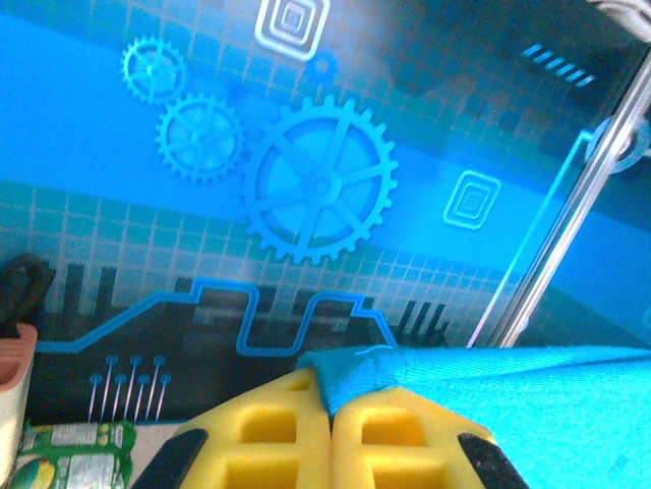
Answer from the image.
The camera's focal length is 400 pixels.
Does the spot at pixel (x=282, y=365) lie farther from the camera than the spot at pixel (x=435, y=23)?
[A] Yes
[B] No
[A]
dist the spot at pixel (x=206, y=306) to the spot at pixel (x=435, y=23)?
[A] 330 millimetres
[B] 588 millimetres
[B]
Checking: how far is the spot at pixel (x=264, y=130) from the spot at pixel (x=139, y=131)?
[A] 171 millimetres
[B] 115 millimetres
[A]
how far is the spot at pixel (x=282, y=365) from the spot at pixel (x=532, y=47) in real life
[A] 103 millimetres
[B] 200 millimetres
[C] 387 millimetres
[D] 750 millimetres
[D]
